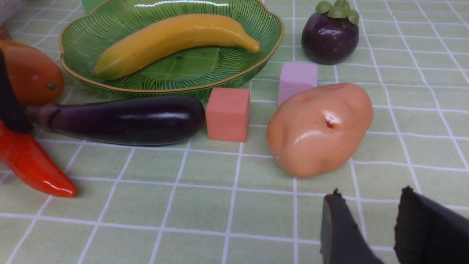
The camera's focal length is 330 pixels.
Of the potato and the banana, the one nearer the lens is the potato.
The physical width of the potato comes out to 8.5 cm.
